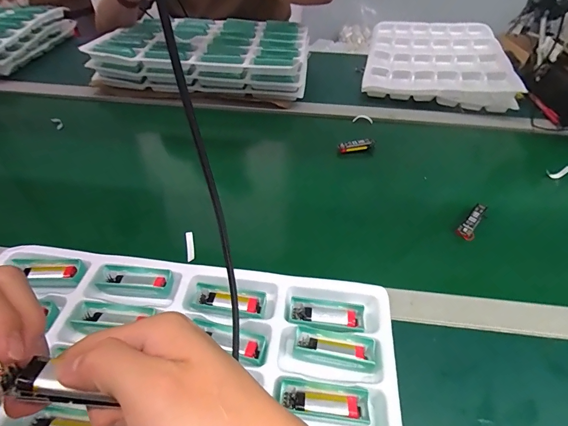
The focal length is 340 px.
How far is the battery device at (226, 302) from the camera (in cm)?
37.7
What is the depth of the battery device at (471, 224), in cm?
48.8
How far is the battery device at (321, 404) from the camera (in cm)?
31.0
